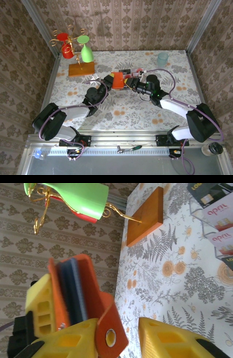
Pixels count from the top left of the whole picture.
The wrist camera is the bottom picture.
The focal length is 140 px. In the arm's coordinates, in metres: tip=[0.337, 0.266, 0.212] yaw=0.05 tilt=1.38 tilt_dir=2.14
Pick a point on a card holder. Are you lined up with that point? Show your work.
Card holder: at (74, 288)
Spot straight below the gripper: (119, 324)
Offset right in the picture ≈ -0.021 m
Offset up in the picture ≈ 0.030 m
Picture right, in the arm's axes = (cos(yaw), sin(yaw)) = (cos(0.05), sin(0.05)) = (0.999, 0.050)
Picture up, in the arm's axes = (-sin(yaw), cos(yaw)) = (-0.050, 0.999)
Move = offset right × picture right + offset up × picture up = -0.021 × (0.999, 0.050) + 0.030 × (-0.050, 0.999) = (-0.022, 0.029) m
Goal = tip + move = (0.337, 0.266) + (-0.022, 0.029) = (0.315, 0.295) m
Length of the move = √((-0.022)² + 0.029²) = 0.036 m
Lined up (within 0.02 m)? 0.036 ≥ 0.02, so no
